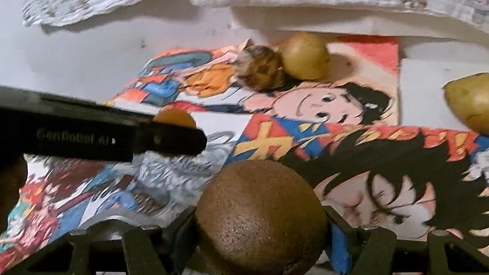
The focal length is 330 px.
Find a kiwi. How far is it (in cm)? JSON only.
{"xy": [261, 220], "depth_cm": 10.8}
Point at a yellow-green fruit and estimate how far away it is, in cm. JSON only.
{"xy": [482, 100], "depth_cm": 21.4}
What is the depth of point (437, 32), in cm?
33.2
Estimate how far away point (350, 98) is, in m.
0.325
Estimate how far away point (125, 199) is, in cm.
25.6
